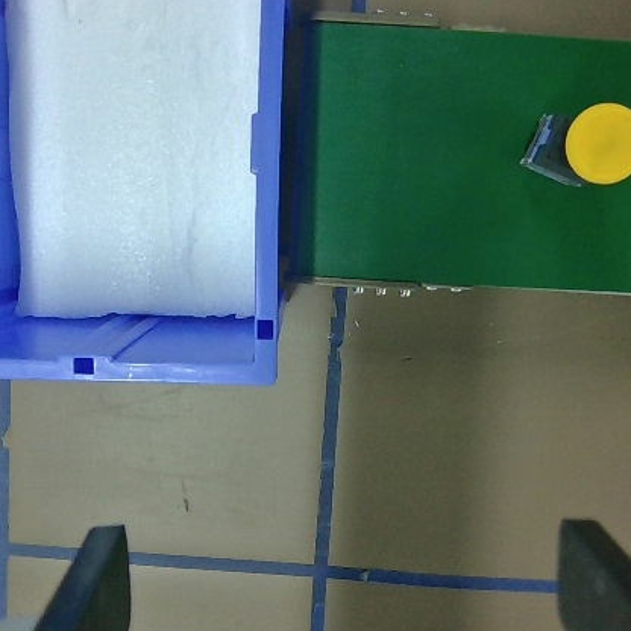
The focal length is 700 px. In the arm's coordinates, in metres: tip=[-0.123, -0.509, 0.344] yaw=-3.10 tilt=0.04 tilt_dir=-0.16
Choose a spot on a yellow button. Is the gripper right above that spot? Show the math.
Yellow button: pixel (607, 134)
Spot straight below the gripper: (318, 322)
Offset right in the image ~ 0.159 m
Offset up in the image ~ 0.117 m
Image right, in the arm's axes = (cos(yaw), sin(yaw)) = (cos(-3.10), sin(-3.10)) = (-0.999, -0.042)
Image up, in the arm's axes = (-sin(yaw), cos(yaw)) = (0.042, -0.999)
Move = offset right * image right + offset up * image up = 0.159 * (-0.999, -0.042) + 0.117 * (0.042, -0.999) = (-0.154, -0.124) m
Goal = tip + move = (-0.123, -0.509) + (-0.154, -0.124) = (-0.277, -0.633) m
Length of the move = sqrt((-0.154)**2 + (-0.124)**2) = 0.198 m
Lined up (within 0.02 m)? 0.198 >= 0.02, so no
